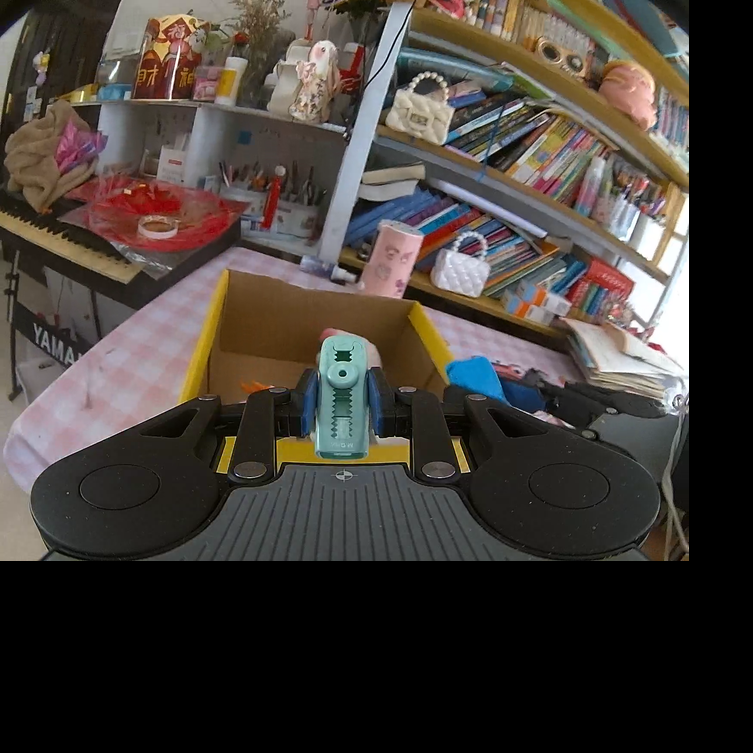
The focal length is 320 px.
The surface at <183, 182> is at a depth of 73 cm.
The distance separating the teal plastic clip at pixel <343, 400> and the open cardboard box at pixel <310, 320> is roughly 26 cm.
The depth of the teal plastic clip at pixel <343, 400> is 12 cm.
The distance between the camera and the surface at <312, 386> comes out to 11 cm.
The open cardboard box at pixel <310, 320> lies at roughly 38 cm from the camera.
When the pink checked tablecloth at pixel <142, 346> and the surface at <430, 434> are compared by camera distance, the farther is the pink checked tablecloth at pixel <142, 346>.
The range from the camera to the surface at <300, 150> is 87 cm.
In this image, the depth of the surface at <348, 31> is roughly 63 cm.
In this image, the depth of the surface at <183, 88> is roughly 62 cm.
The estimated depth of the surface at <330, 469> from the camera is 6 cm.
